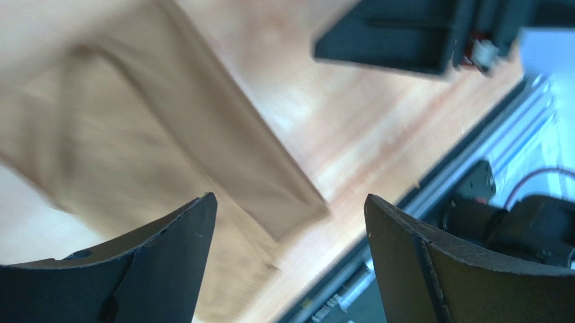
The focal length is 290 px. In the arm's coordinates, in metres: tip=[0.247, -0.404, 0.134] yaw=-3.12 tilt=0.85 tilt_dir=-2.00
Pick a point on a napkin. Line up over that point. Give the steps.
Napkin: pixel (134, 134)
Where the gripper would land: (228, 168)
Gap right in the picture ~ -0.072 m
Gap up in the picture ~ 0.031 m
Picture right, in the arm's axes = (cos(yaw), sin(yaw)) = (cos(-3.12), sin(-3.12)) = (-1.000, -0.022)
Picture up, in the arm's axes = (-sin(yaw), cos(yaw)) = (0.022, -1.000)
Move = gap right * picture right + gap up * picture up = -0.072 * (-1.000, -0.022) + 0.031 * (0.022, -1.000) = (0.073, -0.029) m
New position = tip + move = (0.247, -0.404) + (0.073, -0.029) = (0.320, -0.433) m
Distance to move = sqrt(0.073**2 + (-0.029)**2) = 0.079 m
Already lined up (within 0.02 m)? 0.079 >= 0.02, so no
